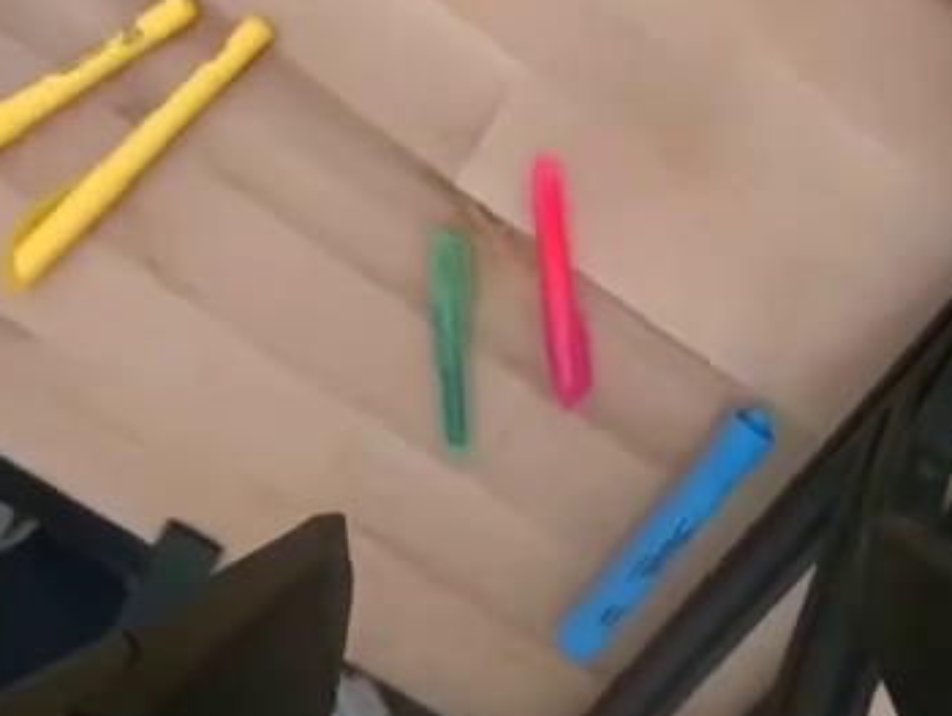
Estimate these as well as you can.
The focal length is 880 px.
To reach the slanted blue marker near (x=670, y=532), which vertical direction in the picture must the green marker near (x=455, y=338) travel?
Down.
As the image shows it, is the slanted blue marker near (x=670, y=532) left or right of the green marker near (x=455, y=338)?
Right.
